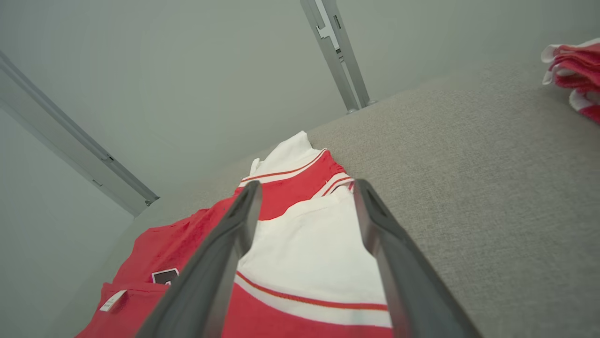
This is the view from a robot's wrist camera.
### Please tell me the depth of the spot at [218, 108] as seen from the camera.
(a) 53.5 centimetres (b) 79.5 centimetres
b

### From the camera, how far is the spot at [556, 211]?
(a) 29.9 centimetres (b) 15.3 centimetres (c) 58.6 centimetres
b

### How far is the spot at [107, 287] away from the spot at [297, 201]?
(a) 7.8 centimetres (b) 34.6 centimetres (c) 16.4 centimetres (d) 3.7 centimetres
b

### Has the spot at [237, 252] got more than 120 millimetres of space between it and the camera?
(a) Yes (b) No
b

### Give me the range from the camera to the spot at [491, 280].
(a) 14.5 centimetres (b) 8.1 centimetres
a

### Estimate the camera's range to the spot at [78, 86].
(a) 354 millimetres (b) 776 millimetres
b

